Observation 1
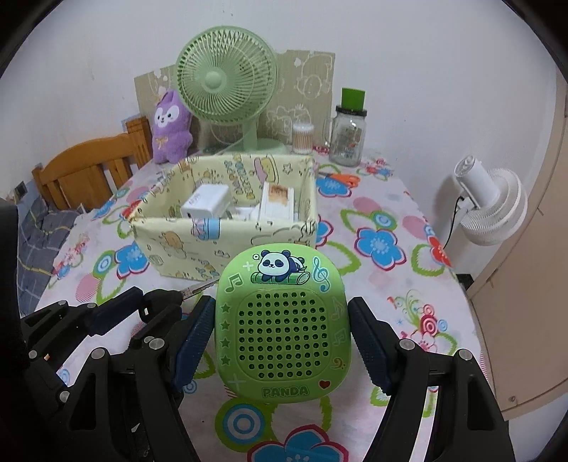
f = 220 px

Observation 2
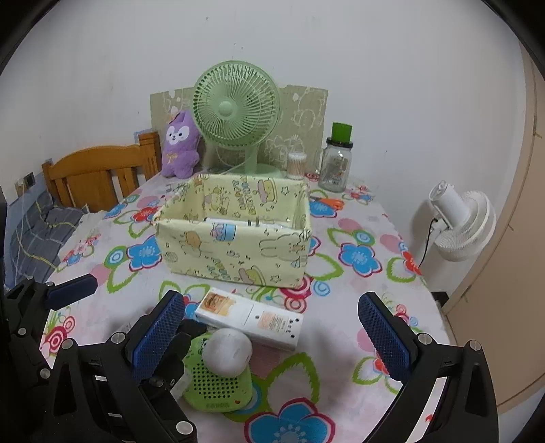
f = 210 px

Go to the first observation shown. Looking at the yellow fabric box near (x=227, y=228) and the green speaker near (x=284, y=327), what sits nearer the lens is the green speaker.
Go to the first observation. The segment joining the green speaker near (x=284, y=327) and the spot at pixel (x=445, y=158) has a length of 79 cm.
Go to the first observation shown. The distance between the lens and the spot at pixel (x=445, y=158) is 55 cm.
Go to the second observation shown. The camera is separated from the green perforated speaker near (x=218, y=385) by 17 cm.
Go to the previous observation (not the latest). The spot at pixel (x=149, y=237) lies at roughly 20 cm from the camera.
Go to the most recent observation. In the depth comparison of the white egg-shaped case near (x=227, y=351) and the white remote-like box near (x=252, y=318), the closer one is the white egg-shaped case.
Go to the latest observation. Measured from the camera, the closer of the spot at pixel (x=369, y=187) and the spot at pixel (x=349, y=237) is the spot at pixel (x=349, y=237).
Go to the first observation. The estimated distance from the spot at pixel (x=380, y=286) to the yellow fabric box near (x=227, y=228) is 19 cm.
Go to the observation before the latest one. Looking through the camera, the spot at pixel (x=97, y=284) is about 24 cm away.
